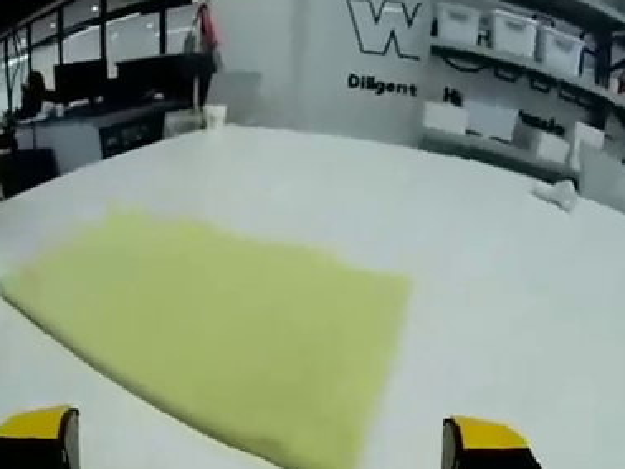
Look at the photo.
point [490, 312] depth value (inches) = 12.2
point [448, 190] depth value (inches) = 26.3
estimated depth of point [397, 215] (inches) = 20.2
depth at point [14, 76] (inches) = 150.1
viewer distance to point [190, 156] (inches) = 29.5
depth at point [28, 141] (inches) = 79.6
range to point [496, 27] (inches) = 60.2
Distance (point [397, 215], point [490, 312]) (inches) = 9.2
